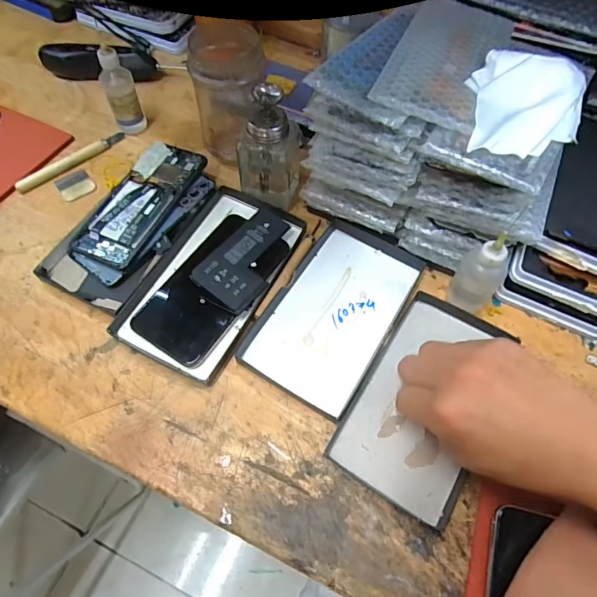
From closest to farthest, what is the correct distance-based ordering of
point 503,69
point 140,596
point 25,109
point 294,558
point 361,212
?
point 294,558 < point 503,69 < point 361,212 < point 25,109 < point 140,596

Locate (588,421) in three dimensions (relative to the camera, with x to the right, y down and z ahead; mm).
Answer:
(166, 70, 236)

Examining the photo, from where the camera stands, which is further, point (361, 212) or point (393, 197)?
point (361, 212)

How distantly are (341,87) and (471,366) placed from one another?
9.30 inches

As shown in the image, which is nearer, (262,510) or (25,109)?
(262,510)

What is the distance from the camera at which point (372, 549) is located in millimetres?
295

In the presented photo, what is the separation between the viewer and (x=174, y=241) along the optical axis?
40.4 centimetres

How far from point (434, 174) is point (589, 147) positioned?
0.647ft

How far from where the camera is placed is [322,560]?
290 millimetres

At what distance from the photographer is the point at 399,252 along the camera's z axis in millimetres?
415

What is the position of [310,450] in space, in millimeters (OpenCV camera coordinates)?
(9, 121, 327)

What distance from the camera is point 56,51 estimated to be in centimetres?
49.9

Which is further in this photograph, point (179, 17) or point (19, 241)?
point (179, 17)

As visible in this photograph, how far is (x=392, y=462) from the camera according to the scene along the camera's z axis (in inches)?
12.67

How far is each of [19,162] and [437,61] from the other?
442 mm

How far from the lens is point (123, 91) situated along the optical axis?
0.444 meters

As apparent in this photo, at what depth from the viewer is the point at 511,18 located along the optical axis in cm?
38.1

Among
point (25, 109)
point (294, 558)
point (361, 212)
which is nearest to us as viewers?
point (294, 558)

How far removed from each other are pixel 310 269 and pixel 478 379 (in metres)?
0.193

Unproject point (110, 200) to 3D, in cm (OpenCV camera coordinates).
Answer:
(-19.0, -9.9, 41.7)

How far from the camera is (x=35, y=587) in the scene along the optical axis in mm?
833

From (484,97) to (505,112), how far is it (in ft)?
0.079

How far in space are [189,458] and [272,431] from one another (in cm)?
6.7
